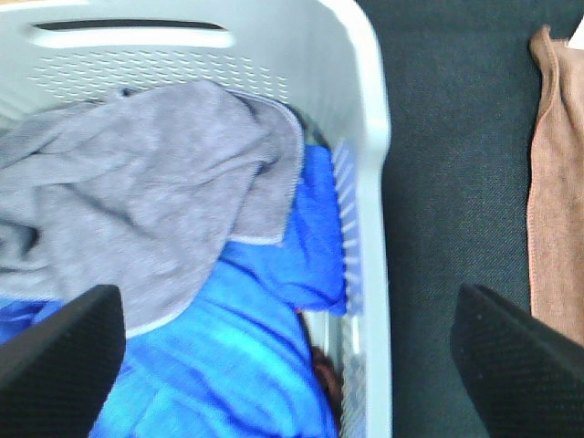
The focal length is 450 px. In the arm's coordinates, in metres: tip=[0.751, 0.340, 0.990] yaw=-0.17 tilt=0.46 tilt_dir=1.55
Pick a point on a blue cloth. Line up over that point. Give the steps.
Blue cloth: at (238, 347)
Spot straight below the gripper: (304, 270)
Error right in the picture ≈ -0.046 m
Error up in the picture ≈ -0.053 m
Picture right, in the arm's axes = (cos(yaw), sin(yaw)) = (cos(-0.17), sin(-0.17)) = (0.986, -0.169)
Picture up, in the arm's axes = (-sin(yaw), cos(yaw)) = (0.169, 0.986)
Move = error right × picture right + error up × picture up = -0.046 × (0.986, -0.169) + (-0.053) × (0.169, 0.986) = (-0.054, -0.044) m
Target = tip + move = (0.751, 0.340) + (-0.054, -0.044) = (0.697, 0.296) m
Distance to move = √((-0.054)² + (-0.044)²) = 0.070 m
Lined up before moving (within 0.02 m)? 0.070 ≥ 0.02, so no
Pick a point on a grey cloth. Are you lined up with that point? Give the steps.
Grey cloth: at (138, 192)
Spot straight below the gripper: (304, 270)
Error right in the picture ≈ -0.127 m
Error up in the picture ≈ 0.056 m
Picture right, in the arm's axes = (cos(yaw), sin(yaw)) = (cos(-0.17), sin(-0.17)) = (0.986, -0.169)
Picture up, in the arm's axes = (-sin(yaw), cos(yaw)) = (0.169, 0.986)
Move = error right × picture right + error up × picture up = -0.127 × (0.986, -0.169) + 0.056 × (0.169, 0.986) = (-0.116, 0.077) m
Target = tip + move = (0.751, 0.340) + (-0.116, 0.077) = (0.635, 0.417) m
Distance to move = √((-0.116)² + 0.077²) = 0.139 m
Lined up (within 0.02 m)? 0.139 ≥ 0.02, so no
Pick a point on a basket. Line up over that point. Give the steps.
Basket: at (365, 182)
Spot straight below the gripper: (304, 270)
Error right in the picture ≈ 0.032 m
Error up in the picture ≈ 0.051 m
Picture right, in the arm's axes = (cos(yaw), sin(yaw)) = (cos(-0.17), sin(-0.17)) = (0.986, -0.169)
Picture up, in the arm's axes = (-sin(yaw), cos(yaw)) = (0.169, 0.986)
Move = error right × picture right + error up × picture up = 0.032 × (0.986, -0.169) + 0.051 × (0.169, 0.986) = (0.040, 0.045) m
Target = tip + move = (0.751, 0.340) + (0.040, 0.045) = (0.791, 0.385) m
Distance to move = √(0.040² + 0.045²) = 0.060 m
Lined up before moving (within 0.02 m)? 0.060 ≥ 0.02, so no
